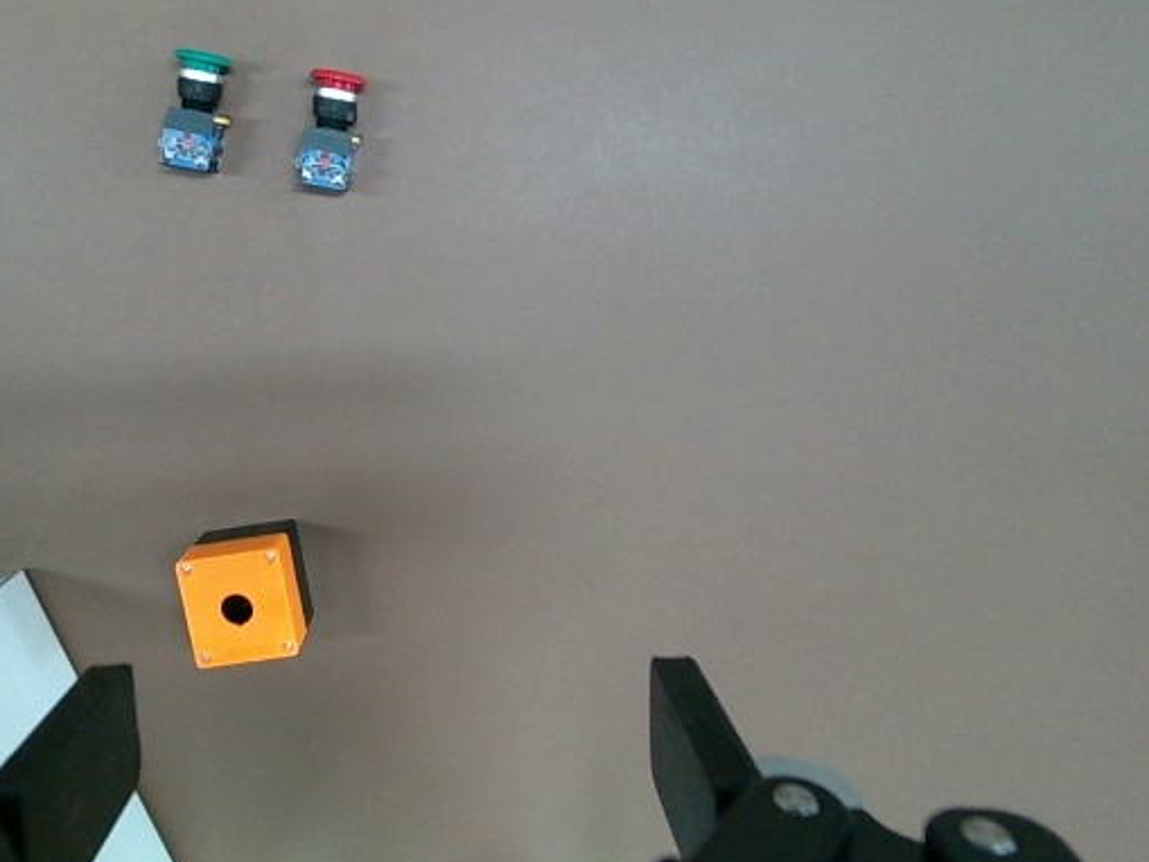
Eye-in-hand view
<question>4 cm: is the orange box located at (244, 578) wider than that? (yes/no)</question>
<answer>Yes</answer>
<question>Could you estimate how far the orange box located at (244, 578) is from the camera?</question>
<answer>~58.9 cm</answer>
